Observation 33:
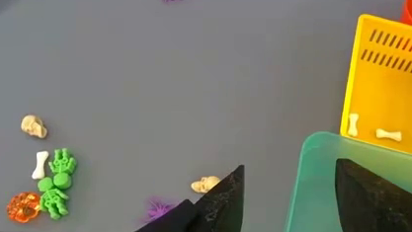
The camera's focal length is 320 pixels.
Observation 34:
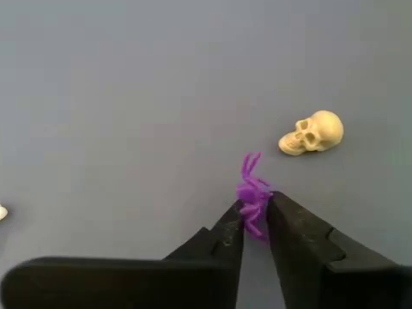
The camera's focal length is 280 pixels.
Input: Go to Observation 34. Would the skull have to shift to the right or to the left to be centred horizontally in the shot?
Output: left
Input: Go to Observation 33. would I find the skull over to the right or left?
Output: left
